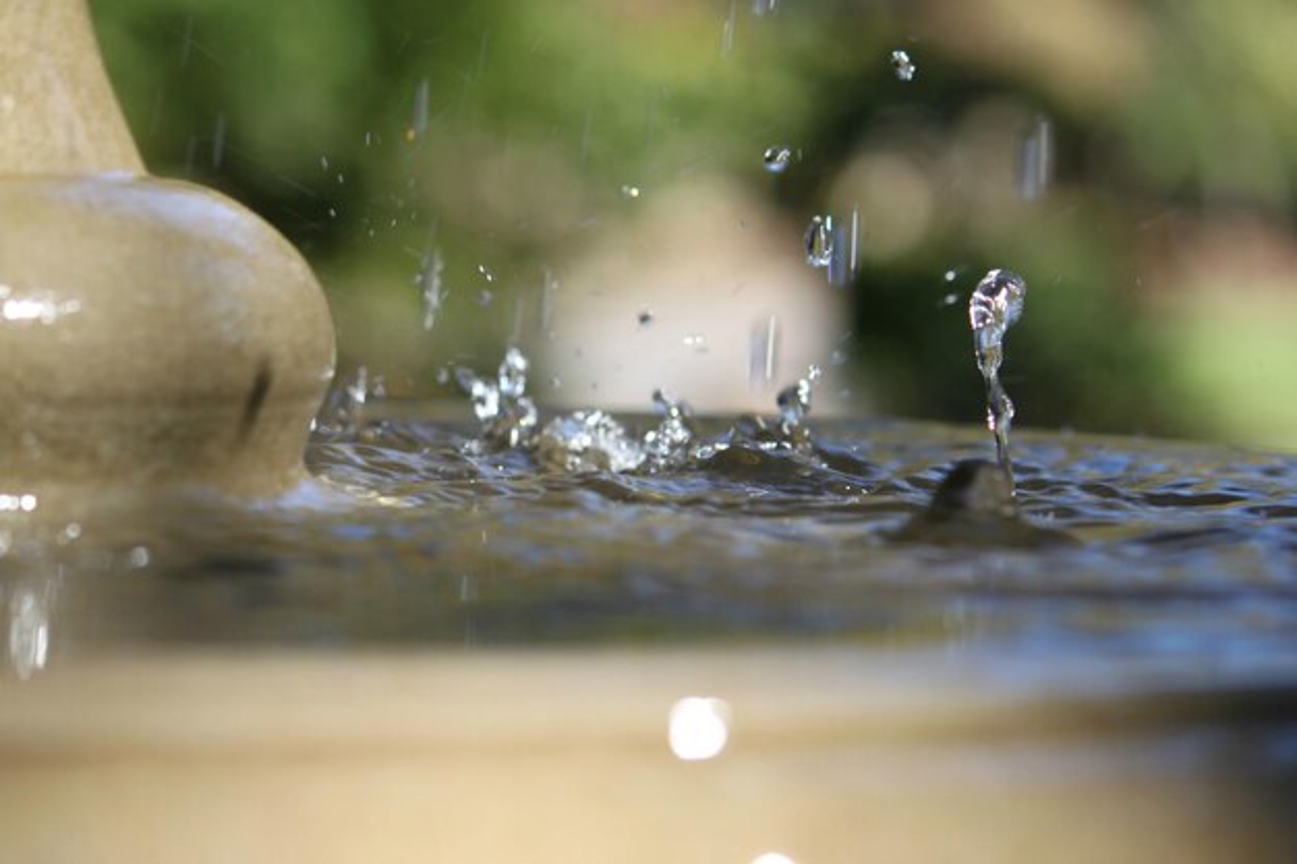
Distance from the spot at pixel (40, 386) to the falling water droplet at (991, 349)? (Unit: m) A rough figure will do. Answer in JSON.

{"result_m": 0.25}

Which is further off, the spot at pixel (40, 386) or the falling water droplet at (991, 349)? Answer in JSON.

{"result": "falling water droplet at (991, 349)"}

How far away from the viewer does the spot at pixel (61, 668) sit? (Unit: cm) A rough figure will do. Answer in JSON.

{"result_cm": 35}

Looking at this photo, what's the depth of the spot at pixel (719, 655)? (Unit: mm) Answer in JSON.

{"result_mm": 359}

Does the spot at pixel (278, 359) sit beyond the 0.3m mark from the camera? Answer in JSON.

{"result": true}

